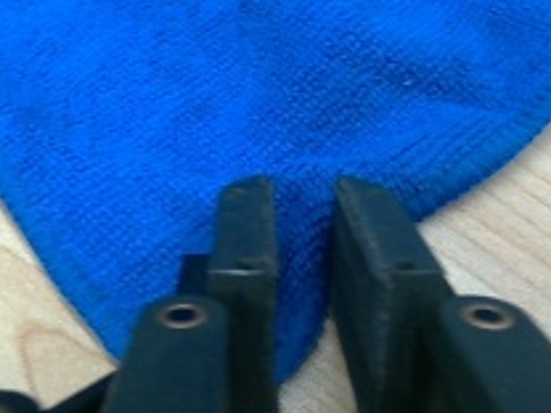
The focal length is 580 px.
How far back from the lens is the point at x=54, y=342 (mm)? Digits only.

108

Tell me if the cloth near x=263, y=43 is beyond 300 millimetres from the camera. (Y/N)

N

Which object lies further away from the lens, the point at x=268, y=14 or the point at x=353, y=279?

point at x=268, y=14

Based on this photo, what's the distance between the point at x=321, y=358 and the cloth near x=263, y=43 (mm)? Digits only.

64

